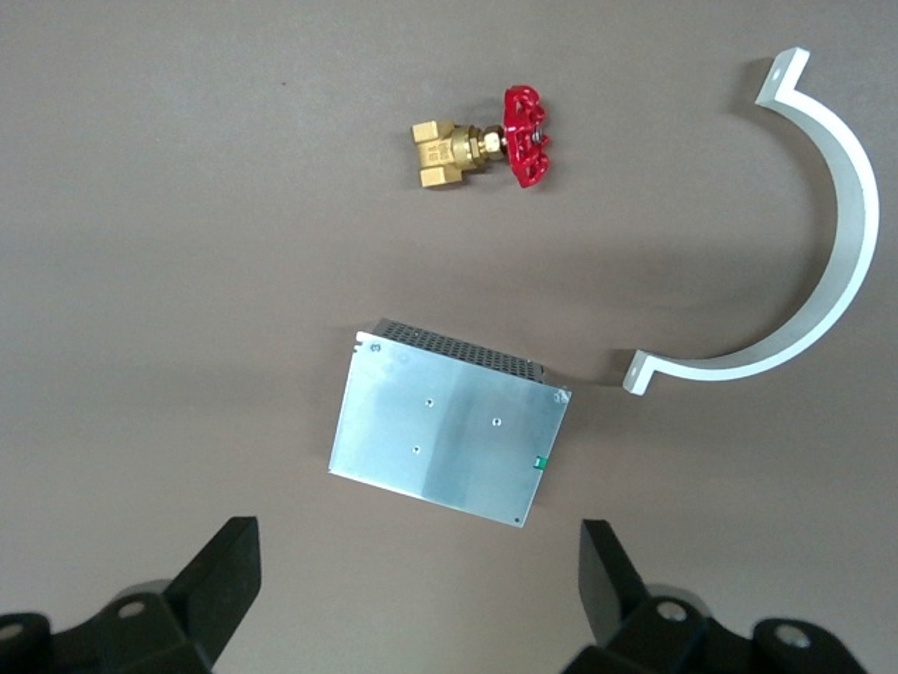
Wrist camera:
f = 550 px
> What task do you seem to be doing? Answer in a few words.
Probably picking up hardware parts
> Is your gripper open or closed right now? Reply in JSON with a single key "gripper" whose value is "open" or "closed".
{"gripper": "open"}
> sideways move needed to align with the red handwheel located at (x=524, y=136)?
4.6 centimeters right
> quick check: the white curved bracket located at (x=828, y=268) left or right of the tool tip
Right
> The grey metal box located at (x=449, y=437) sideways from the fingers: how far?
0.8 centimeters right
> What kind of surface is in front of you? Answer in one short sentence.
It is a plain, smooth, grey-beige surface.
